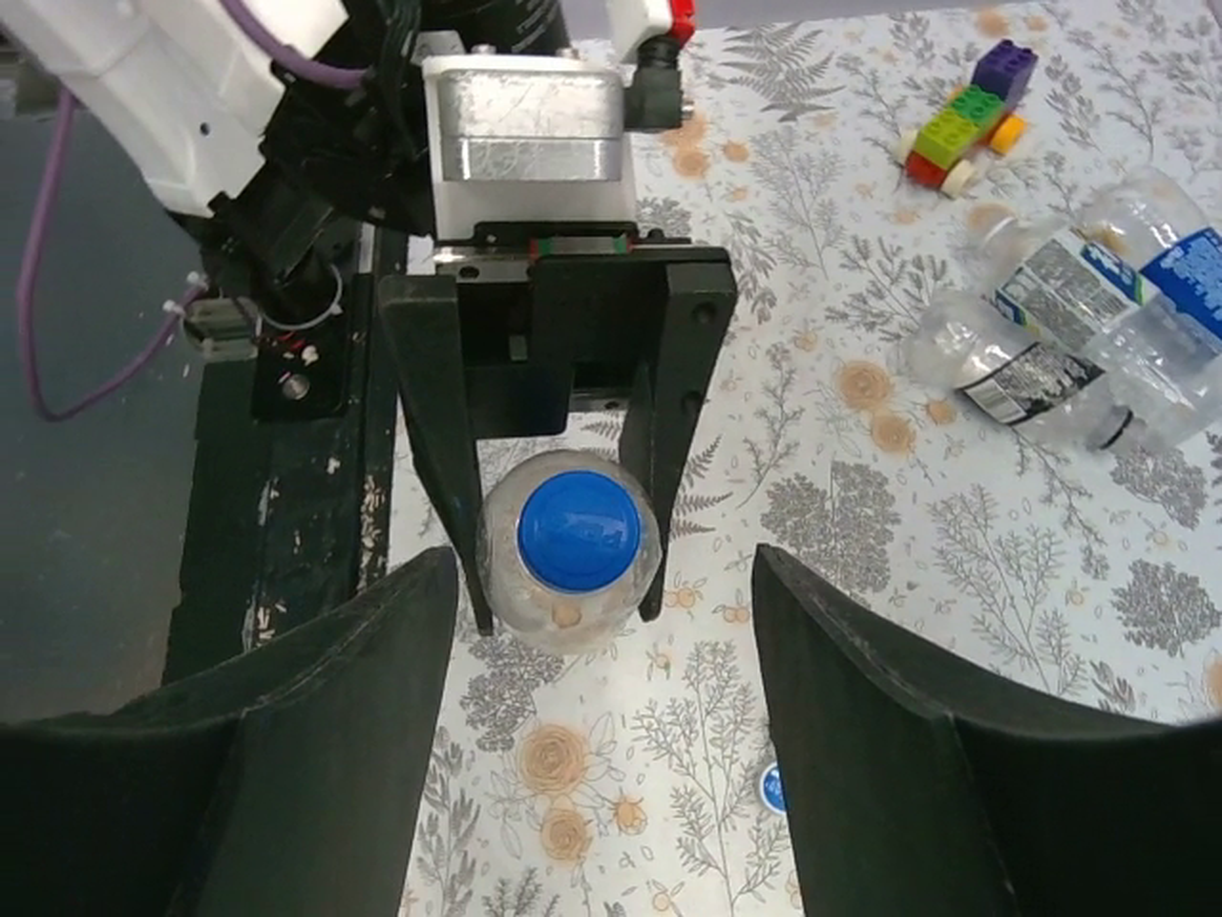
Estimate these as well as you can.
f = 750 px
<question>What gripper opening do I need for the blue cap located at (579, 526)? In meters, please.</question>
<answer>Around 0.029 meters, I'd say.</answer>
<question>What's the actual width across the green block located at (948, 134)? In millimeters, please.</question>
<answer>I'd put it at 39 millimeters.</answer>
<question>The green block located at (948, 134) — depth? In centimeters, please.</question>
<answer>Roughly 55.6 centimeters from the viewpoint.</answer>
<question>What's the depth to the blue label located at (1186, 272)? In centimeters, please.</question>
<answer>49.1 centimeters, roughly.</answer>
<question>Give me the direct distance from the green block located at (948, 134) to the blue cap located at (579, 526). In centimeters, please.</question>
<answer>It's about 52.7 centimeters.</answer>
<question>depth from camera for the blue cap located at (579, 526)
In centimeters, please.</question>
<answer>About 17.9 centimeters.</answer>
